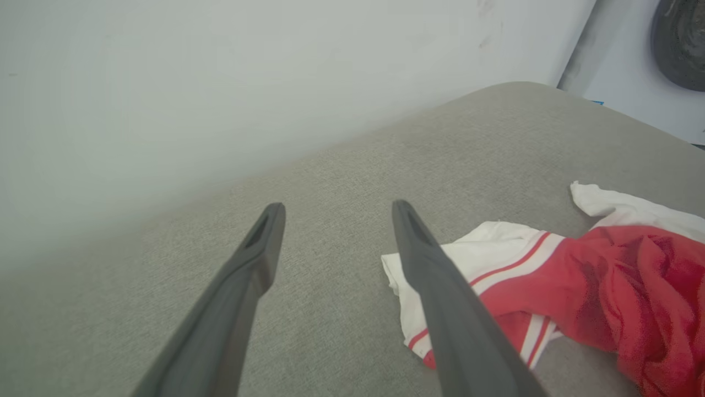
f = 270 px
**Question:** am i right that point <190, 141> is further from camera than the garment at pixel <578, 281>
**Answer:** yes

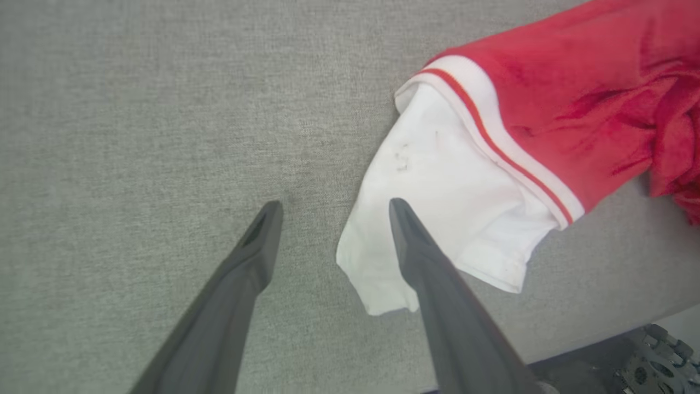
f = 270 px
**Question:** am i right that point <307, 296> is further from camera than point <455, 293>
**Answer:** yes

